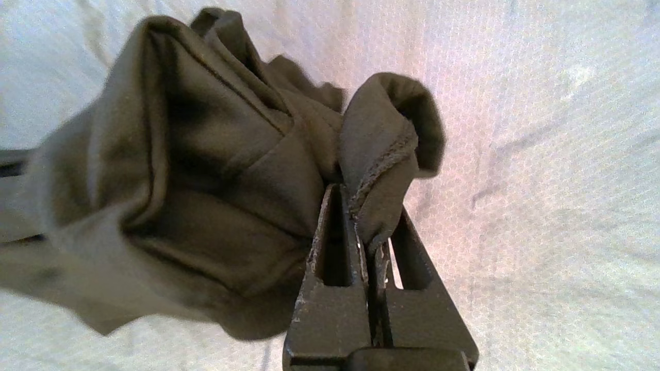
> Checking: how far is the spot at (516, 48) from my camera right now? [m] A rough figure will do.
0.32
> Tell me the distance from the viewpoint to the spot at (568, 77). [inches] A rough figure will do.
13
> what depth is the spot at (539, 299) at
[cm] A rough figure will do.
31
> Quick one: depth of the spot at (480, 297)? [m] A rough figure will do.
0.31
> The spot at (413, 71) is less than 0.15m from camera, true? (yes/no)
No
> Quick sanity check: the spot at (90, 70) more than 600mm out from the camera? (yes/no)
No
